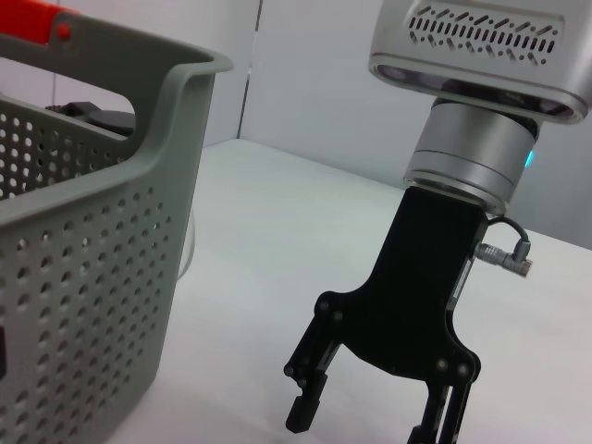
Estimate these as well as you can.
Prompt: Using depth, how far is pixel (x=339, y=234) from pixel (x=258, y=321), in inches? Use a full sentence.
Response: The distance from pixel (x=339, y=234) to pixel (x=258, y=321) is 8.2 in.

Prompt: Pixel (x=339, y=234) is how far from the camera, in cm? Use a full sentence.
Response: In this image, the depth of pixel (x=339, y=234) is roughly 60.0 cm.

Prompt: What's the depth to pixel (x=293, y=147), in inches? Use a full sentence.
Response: The depth of pixel (x=293, y=147) is 33.6 in.

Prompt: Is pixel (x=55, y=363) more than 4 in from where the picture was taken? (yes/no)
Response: yes

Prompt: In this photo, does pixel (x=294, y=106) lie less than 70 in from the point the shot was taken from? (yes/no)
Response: yes

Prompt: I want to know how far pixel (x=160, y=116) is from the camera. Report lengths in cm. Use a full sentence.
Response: The camera sees pixel (x=160, y=116) at a depth of 22.0 cm.

